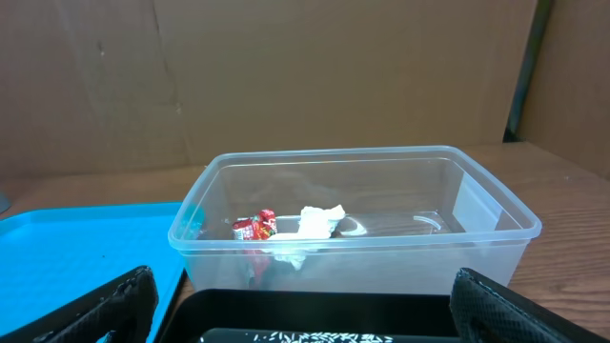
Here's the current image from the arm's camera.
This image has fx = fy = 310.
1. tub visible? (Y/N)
Y
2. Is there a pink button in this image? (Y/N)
N
